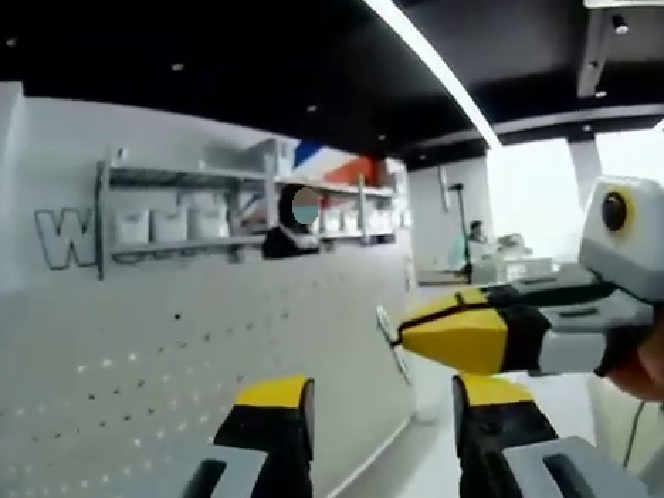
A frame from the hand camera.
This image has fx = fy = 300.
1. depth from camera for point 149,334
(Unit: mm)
220
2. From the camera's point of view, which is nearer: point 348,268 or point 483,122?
point 348,268
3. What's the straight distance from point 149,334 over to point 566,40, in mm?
3834
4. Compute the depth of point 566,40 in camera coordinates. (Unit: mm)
1887
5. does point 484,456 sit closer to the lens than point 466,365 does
Yes
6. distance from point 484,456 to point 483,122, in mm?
4508
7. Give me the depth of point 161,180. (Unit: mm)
2194
